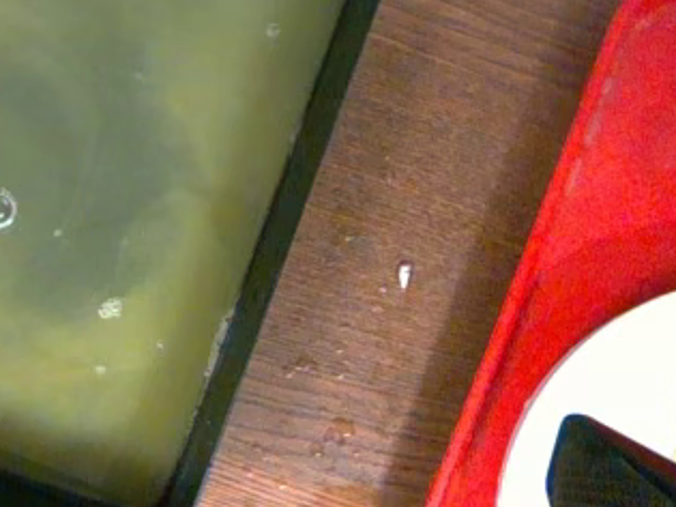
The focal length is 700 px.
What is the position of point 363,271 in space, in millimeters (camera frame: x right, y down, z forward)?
(9, 7, 286)

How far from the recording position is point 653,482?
0.083 m

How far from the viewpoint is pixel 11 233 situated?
0.843ft

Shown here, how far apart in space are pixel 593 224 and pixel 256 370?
0.146m

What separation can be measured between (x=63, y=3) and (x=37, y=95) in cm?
3.8

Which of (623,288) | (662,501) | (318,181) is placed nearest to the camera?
(662,501)

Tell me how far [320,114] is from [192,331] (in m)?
0.097

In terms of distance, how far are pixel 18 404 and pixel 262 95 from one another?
156 mm

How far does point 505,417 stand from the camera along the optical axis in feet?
0.971

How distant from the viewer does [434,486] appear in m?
0.280

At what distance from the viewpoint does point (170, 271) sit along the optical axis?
26.9cm

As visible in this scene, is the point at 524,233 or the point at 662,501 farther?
the point at 524,233

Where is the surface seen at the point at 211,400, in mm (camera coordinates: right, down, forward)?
(-49, 56, 264)

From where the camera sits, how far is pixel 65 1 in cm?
25.6

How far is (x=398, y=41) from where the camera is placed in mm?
284

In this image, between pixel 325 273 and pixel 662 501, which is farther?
pixel 325 273

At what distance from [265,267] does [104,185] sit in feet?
0.236

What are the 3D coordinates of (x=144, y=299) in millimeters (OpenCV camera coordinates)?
(-76, 18, 268)

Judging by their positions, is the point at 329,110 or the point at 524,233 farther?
the point at 524,233

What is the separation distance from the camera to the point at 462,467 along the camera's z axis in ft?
0.963

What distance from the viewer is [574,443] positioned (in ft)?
0.323

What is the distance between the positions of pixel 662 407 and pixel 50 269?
24.7 cm

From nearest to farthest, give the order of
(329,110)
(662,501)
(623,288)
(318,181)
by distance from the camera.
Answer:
(662,501)
(329,110)
(318,181)
(623,288)
